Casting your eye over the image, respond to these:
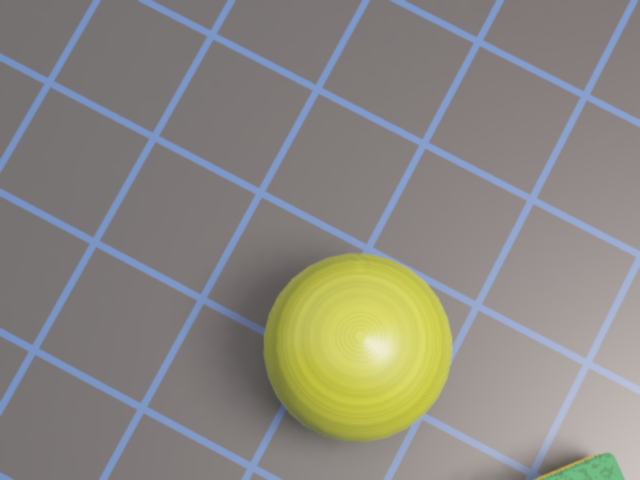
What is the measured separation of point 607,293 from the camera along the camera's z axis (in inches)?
24.35

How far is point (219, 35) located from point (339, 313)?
0.15 meters

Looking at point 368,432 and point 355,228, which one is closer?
point 368,432

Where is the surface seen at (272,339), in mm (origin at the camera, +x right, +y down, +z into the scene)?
(-18, 37, 562)

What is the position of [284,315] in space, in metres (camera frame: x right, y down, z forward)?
(-0.013, 0.028, 0.558)

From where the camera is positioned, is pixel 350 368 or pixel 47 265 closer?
pixel 350 368

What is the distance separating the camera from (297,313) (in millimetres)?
553

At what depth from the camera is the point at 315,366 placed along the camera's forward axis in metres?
0.55

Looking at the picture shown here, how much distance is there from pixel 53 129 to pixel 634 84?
0.24 metres

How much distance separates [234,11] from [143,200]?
0.292 feet

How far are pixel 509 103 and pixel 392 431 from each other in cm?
15.4

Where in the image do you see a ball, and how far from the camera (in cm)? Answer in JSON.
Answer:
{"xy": [357, 347], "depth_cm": 54.2}

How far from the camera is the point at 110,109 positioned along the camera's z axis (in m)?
0.63

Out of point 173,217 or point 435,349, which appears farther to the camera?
point 173,217

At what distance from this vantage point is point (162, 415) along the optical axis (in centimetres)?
60.8

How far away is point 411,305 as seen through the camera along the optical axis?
1.813 ft

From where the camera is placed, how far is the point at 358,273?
0.56 meters

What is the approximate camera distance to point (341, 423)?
1.818 ft
